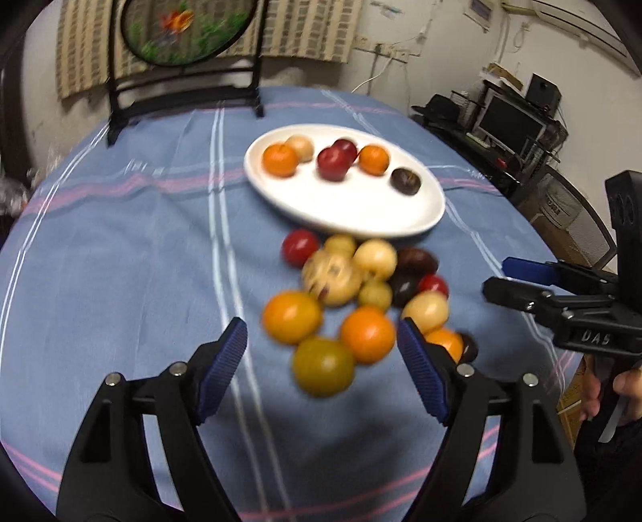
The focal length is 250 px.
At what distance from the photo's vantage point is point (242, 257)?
0.20 metres

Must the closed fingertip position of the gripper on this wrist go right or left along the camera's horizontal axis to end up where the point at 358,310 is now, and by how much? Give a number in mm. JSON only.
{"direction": "right", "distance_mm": 26}

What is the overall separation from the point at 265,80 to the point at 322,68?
0.944 feet

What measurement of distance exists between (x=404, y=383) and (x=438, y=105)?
1.39 m

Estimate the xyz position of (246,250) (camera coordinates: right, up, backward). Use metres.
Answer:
(-0.067, 0.004, -0.216)

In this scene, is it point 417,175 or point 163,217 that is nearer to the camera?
point 163,217

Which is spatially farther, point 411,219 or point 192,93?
point 192,93

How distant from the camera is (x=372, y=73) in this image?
3.376ft

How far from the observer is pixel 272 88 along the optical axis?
0.60 metres

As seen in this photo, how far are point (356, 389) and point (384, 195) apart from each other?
23.8 cm

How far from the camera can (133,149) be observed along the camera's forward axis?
1.007ft

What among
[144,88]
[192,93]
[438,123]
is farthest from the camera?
[438,123]

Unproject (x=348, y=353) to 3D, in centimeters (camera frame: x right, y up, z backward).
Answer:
(1.7, -5.9, -13.9)

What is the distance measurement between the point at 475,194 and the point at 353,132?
238 millimetres

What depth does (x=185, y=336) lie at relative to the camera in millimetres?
151

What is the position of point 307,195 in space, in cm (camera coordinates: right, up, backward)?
(-1.5, 6.8, -27.5)

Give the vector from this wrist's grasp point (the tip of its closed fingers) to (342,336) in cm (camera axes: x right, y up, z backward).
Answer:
(1.5, -1.9, -2.5)

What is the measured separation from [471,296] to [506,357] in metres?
0.08

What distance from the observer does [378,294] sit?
183mm

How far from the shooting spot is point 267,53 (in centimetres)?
77.1

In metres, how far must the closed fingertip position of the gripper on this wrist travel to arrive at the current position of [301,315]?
0.02

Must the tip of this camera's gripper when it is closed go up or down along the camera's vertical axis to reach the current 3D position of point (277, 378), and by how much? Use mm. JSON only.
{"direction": "down", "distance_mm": 47}

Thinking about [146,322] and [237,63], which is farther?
[237,63]

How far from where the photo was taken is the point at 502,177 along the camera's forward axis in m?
0.84

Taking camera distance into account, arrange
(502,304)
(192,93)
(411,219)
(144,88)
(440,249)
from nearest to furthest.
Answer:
(502,304) < (440,249) < (411,219) < (192,93) < (144,88)

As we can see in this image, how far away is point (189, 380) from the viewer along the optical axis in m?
0.07

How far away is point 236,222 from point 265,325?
5.01 inches
